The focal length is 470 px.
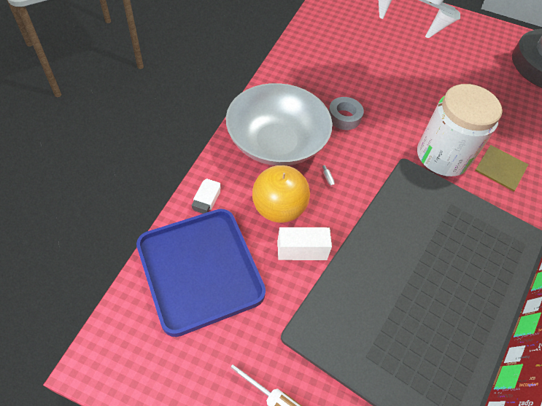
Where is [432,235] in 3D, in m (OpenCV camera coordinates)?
(0.221, 0.044, 0.637)

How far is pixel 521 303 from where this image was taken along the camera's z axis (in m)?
0.584

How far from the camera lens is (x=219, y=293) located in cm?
58.1

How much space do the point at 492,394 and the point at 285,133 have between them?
446 millimetres

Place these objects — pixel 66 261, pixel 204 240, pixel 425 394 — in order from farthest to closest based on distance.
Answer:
1. pixel 66 261
2. pixel 204 240
3. pixel 425 394

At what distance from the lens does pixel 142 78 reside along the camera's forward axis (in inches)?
83.67

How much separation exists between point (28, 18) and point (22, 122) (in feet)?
1.412

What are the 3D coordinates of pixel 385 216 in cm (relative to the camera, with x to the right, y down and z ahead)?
(15.9, 1.9, 64.8)

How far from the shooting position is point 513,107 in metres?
0.805

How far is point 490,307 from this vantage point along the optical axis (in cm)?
58.3

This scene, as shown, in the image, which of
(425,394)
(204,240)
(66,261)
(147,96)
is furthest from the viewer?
(147,96)

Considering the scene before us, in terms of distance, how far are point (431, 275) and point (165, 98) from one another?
1704 millimetres

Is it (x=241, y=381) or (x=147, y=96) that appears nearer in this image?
(x=241, y=381)

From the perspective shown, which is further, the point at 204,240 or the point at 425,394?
the point at 204,240

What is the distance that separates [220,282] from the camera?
0.589 m

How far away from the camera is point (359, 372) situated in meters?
0.530

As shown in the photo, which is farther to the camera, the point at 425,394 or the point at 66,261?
the point at 66,261

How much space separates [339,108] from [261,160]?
196mm

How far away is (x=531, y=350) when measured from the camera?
50.8 cm

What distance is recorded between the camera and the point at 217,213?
0.638 metres

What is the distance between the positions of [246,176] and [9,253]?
1280 millimetres

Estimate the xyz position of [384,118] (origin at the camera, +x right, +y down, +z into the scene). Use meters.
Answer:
(0.188, -0.140, 0.770)

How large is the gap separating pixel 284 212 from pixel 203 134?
4.691 ft
